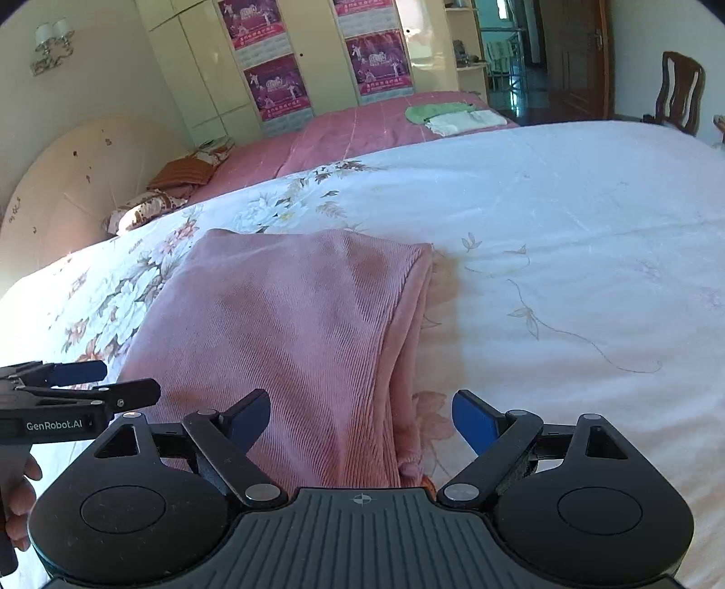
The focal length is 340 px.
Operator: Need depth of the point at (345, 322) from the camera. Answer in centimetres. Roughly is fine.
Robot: 22 cm
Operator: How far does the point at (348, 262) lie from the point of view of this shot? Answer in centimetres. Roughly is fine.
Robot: 27 cm
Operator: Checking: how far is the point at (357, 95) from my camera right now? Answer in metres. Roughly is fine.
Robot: 2.12 m
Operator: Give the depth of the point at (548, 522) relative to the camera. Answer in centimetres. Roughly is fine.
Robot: 4 cm
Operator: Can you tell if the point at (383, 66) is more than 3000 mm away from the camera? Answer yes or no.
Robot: no
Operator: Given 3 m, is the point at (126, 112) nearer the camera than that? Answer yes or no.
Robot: yes
